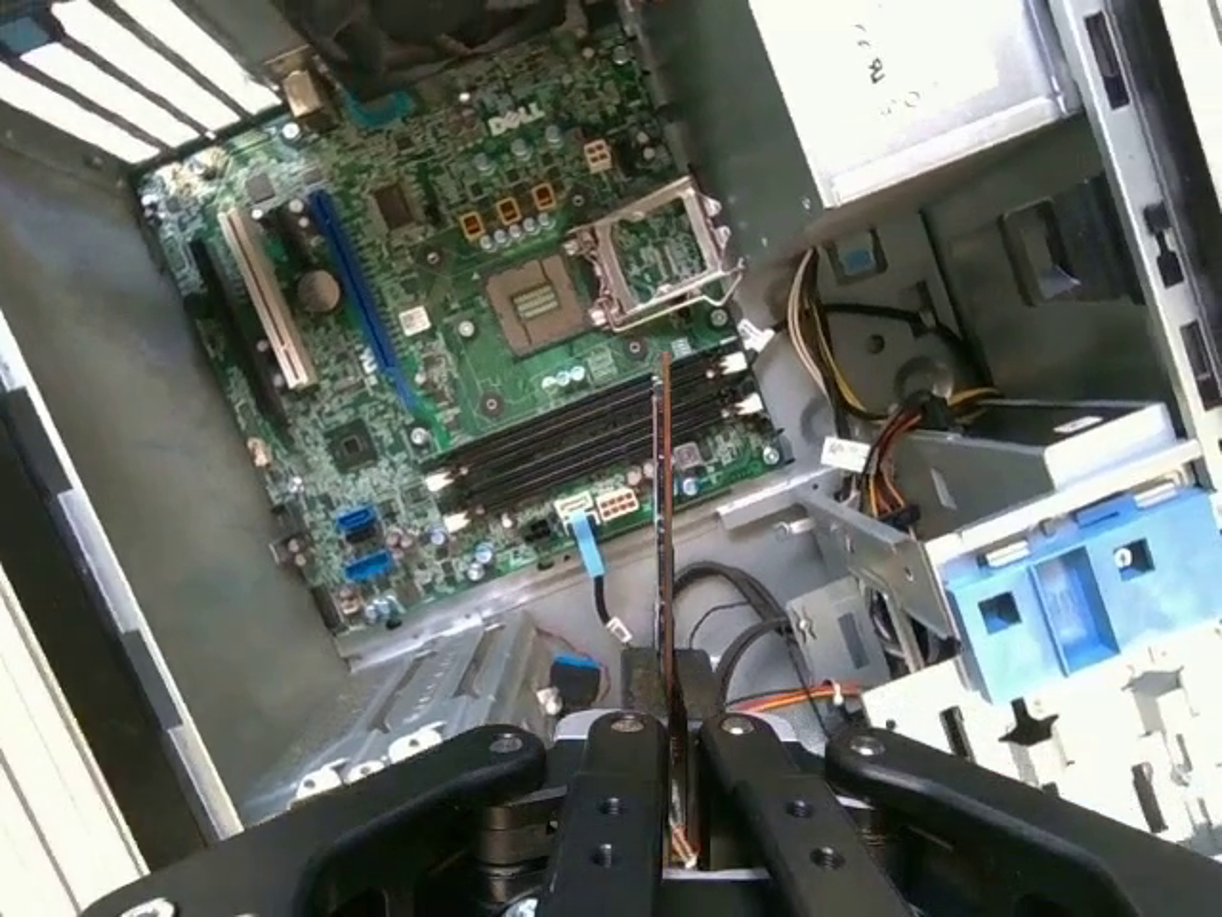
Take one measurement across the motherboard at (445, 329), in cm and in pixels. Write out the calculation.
Real size ≈ 24.6 cm
Opposite edges: (235, 410), (717, 226)
Size in pixels = √((717 - 235)² + (410 - 226)²) = 516 px
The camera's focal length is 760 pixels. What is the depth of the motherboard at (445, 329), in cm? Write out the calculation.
Depth = focal length × real size / size in pixels = 760 × 24.6 / 516 = 36.2 cm
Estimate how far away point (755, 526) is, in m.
0.390
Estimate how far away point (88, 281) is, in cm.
30.1
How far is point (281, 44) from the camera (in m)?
0.308
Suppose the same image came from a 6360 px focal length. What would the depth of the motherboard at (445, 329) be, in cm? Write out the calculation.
Depth = focal length × real size / size in pixels = 6360 × 24.6 / 516 = 303.2 cm
